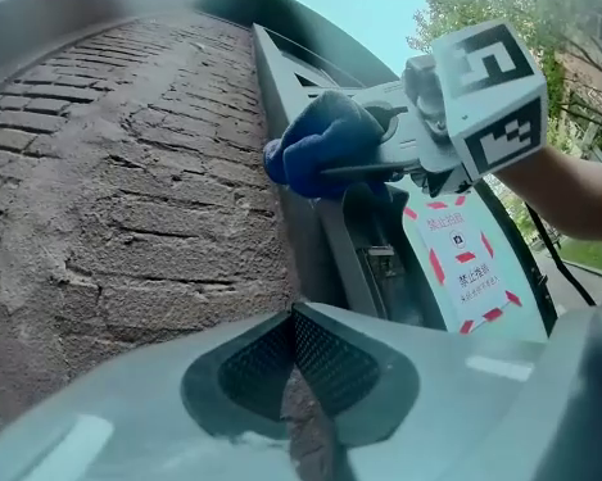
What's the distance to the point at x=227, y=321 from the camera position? Somewhere near 9.6 in.
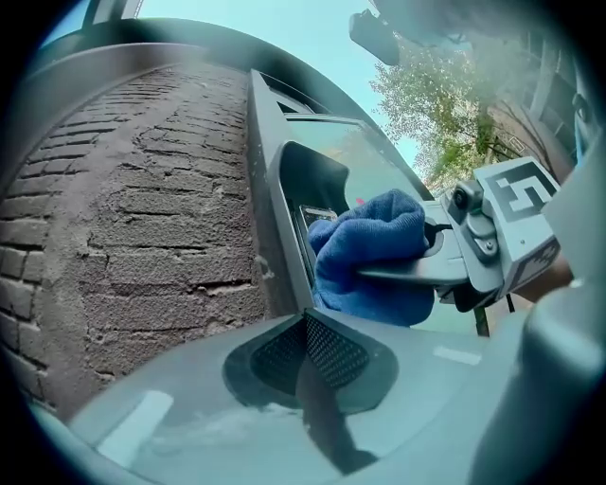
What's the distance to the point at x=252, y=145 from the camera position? Somewhere near 13.4 in.
